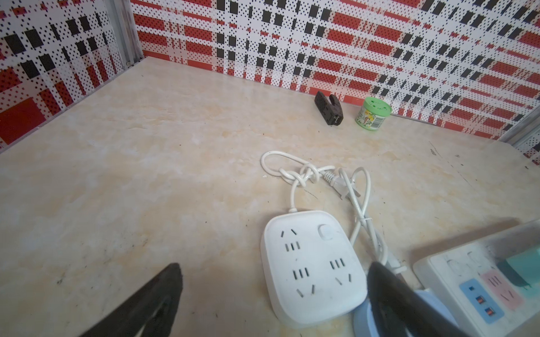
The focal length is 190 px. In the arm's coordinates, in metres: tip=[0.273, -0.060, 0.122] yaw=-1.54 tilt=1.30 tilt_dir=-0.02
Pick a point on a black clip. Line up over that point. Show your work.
Black clip: at (330, 110)
Where the gripper would land: (246, 325)
Offset right in the picture ~ 0.154 m
Offset up in the picture ~ 0.370 m
Picture right, in the arm's axes = (cos(yaw), sin(yaw)) = (cos(-1.54), sin(-1.54)) = (0.031, -1.000)
Picture up, in the arm's axes = (-sin(yaw), cos(yaw)) = (1.000, 0.031)
Move = offset right * picture right + offset up * picture up = 0.154 * (0.031, -1.000) + 0.370 * (1.000, 0.031) = (0.375, -0.143) m
Target = tip + move = (0.273, -0.060) + (0.375, -0.143) = (0.648, -0.203) m
Length of the move = sqrt(0.375**2 + (-0.143)**2) = 0.401 m
Already lined up (within 0.02 m)? 0.401 >= 0.02, so no
